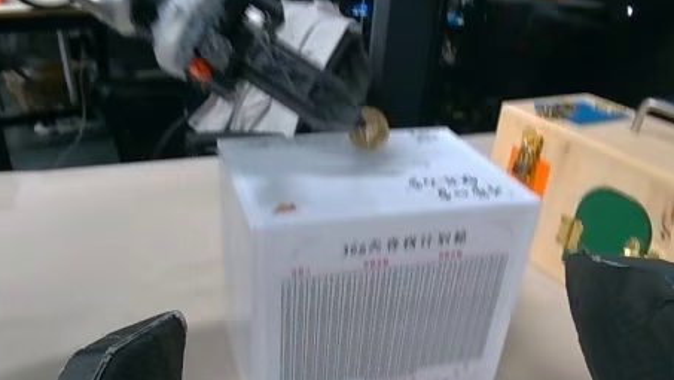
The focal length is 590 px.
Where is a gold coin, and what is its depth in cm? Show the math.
Pixel: (371, 134)
Opposite edges: (362, 147), (381, 112)
Size in pixels = sqrt((381 - 362)**2 + (147 - 112)**2) = 40 px
True size ~ 2.4 cm
Depth = focal length * true size / size in pixels = 590 * 2.4 / 40 = 35.4 cm
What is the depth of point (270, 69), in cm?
30.8
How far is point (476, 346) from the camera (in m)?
0.37
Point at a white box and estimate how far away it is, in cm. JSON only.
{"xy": [374, 266], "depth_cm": 30.5}
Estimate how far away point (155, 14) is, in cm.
30.1
